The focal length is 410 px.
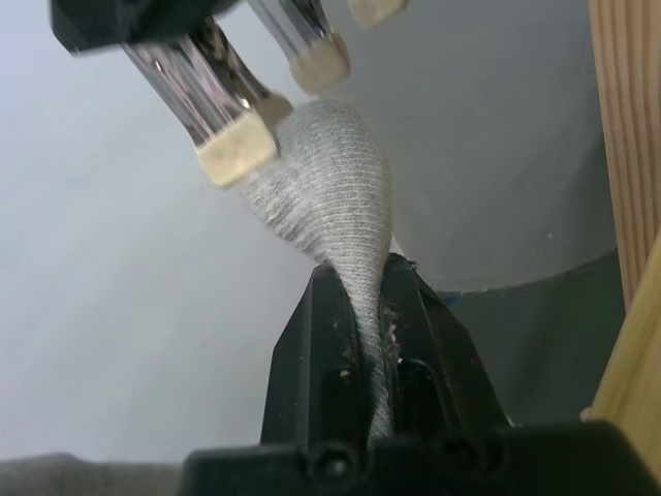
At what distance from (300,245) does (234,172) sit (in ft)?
0.071

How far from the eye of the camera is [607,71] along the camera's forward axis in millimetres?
299

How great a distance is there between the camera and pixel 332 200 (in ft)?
0.278

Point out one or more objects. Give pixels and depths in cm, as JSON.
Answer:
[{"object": "open clip", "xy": [222, 124], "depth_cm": 9.1}, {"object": "grey sock", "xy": [331, 196], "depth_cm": 8.5}]

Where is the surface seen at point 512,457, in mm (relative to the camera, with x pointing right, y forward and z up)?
(21, 47, -25)

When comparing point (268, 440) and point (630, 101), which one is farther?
point (630, 101)

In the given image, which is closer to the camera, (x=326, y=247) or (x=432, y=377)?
(x=432, y=377)

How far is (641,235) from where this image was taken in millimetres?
353

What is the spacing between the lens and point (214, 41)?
0.088 metres

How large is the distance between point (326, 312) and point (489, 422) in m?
0.031

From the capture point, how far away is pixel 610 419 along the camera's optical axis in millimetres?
189

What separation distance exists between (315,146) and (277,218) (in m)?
0.018

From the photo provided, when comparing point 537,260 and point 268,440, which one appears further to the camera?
point 537,260

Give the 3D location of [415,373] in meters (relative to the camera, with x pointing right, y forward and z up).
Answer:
(0.013, 0.064, -0.020)

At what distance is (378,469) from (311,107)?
76 mm

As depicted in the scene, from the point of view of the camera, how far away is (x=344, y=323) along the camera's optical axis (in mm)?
70

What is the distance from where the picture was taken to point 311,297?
0.078 m

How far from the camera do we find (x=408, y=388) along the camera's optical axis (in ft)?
0.210
